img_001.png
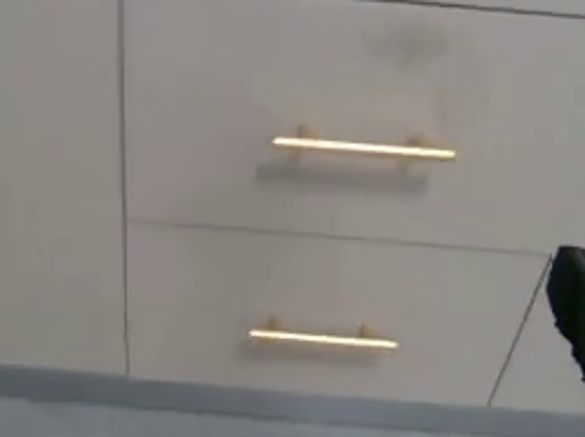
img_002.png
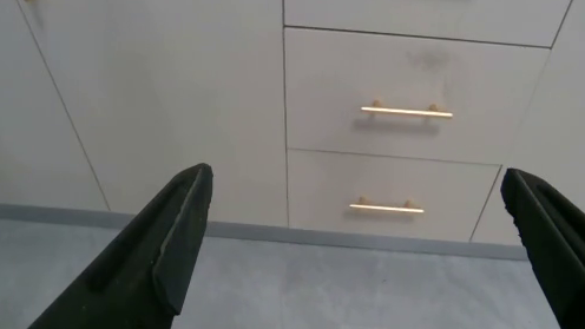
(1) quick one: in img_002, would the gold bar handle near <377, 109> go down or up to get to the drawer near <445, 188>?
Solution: down
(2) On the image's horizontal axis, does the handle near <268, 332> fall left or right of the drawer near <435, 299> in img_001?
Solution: left
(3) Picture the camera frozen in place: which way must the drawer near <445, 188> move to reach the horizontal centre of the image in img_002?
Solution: left
